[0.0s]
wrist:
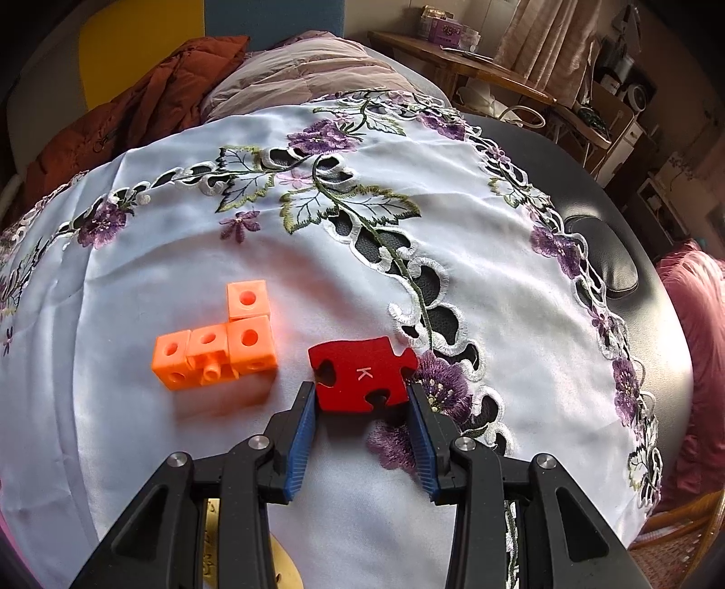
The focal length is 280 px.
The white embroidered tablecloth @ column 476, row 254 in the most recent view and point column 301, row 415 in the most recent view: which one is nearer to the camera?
Point column 301, row 415 in the most recent view.

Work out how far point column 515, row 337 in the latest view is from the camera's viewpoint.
About 150 mm.

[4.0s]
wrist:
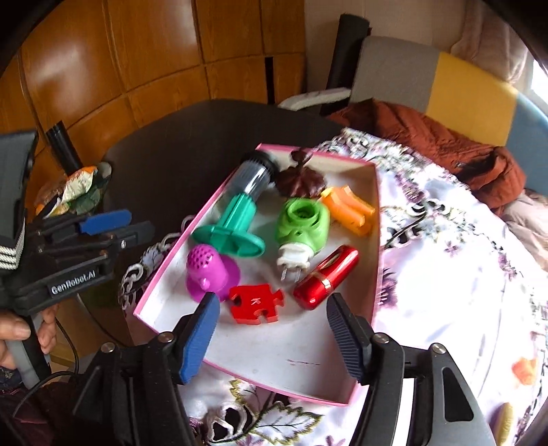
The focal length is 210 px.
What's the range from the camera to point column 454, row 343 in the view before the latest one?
About 144 mm.

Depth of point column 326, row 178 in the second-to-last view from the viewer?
About 186 mm.

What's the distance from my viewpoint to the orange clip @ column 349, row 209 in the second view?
About 214 mm.

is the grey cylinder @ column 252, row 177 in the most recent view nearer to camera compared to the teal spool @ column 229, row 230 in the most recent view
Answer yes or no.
No.

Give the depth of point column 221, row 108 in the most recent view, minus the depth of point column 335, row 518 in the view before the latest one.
493 mm.

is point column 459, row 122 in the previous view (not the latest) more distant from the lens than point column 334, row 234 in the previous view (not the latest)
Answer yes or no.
Yes.

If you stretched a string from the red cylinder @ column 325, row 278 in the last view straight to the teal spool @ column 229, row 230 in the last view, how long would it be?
About 96 mm.

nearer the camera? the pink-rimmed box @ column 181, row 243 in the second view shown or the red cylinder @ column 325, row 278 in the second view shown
The red cylinder.

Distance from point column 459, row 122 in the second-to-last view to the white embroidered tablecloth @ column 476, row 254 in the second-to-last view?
About 227 mm.

